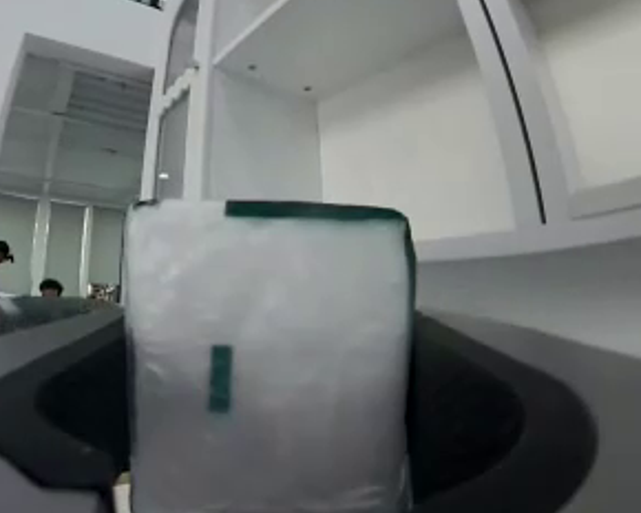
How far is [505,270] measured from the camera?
16.49 inches

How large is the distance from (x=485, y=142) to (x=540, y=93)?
0.271 meters

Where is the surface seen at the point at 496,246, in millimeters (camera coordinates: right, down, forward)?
(106, -2, 200)

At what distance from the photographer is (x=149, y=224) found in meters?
0.073

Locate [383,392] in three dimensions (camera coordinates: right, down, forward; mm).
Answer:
(15, 33, 84)

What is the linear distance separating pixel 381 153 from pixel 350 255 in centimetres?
49.5

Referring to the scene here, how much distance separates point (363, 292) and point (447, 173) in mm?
436

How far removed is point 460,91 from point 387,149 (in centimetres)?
14.7

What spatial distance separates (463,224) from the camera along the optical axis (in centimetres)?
45.6

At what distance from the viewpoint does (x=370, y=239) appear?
8.0 centimetres

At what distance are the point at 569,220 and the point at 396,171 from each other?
36.9cm

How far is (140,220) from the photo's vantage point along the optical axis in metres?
0.072

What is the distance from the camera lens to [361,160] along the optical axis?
565 millimetres

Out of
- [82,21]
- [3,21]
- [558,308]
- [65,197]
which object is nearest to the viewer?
[558,308]

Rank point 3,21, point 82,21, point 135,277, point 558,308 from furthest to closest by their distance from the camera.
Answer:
point 82,21
point 3,21
point 558,308
point 135,277

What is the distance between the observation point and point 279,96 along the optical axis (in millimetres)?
556

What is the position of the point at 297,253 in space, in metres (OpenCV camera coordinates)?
(-0.005, -0.001, 0.077)

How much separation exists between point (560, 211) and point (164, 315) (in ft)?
0.650

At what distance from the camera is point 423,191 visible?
0.492 metres

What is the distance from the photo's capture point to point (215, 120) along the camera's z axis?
46.4cm

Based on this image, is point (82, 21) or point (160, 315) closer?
point (160, 315)

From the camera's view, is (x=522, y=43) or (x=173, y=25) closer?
(x=522, y=43)

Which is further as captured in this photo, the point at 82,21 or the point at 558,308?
the point at 82,21
